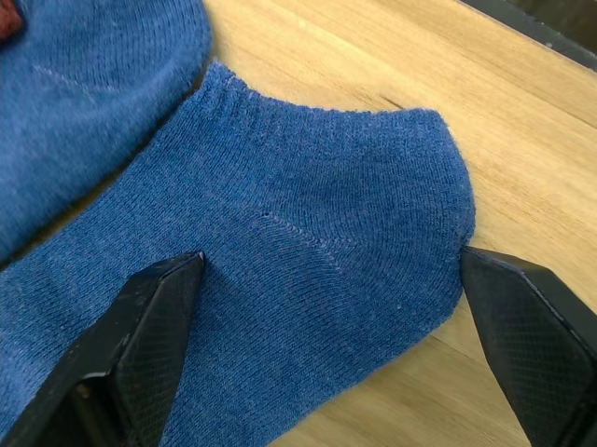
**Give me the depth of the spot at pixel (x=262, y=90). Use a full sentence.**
The range from the camera to the spot at pixel (x=262, y=90) is 0.123 m.

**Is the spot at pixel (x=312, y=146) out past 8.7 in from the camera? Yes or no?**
no

